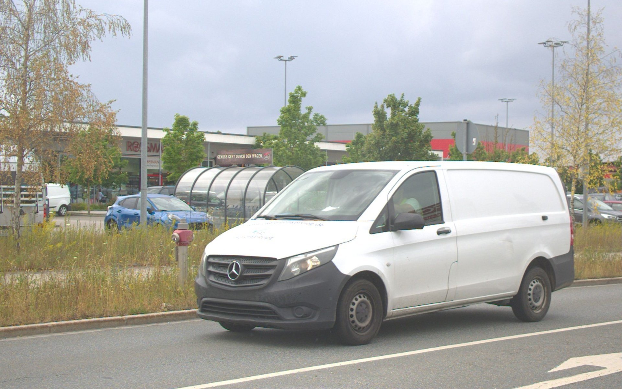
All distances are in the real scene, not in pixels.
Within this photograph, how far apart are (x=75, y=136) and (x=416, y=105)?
678 inches

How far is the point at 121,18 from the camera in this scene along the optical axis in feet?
69.3

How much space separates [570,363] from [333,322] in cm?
236

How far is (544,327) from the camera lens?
41.5ft

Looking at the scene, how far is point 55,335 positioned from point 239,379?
3.43 meters

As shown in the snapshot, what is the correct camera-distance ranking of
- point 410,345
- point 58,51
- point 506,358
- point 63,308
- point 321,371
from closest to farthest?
point 321,371 < point 506,358 < point 410,345 < point 63,308 < point 58,51

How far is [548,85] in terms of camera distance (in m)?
32.6

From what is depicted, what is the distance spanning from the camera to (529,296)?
1306 cm

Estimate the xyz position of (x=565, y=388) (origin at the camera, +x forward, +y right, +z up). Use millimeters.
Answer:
(8534, 1974, -1508)

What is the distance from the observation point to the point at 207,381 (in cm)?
867

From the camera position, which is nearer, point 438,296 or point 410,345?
point 410,345

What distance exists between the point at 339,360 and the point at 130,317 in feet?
11.1

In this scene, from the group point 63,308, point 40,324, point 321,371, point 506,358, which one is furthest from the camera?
point 63,308

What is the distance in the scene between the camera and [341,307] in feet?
35.6

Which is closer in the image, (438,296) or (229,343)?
(229,343)

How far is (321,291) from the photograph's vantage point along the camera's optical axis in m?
10.9

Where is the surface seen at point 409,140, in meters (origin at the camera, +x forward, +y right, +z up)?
(35.04, 3.17, 1.57)

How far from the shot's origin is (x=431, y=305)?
38.2 feet

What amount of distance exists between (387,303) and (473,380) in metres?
2.33

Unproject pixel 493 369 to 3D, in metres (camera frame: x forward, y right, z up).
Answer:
(9.37, 1.56, -1.50)

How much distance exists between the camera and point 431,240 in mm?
11601

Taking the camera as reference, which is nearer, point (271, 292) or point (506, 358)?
point (506, 358)

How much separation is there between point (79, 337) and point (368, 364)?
11.2ft
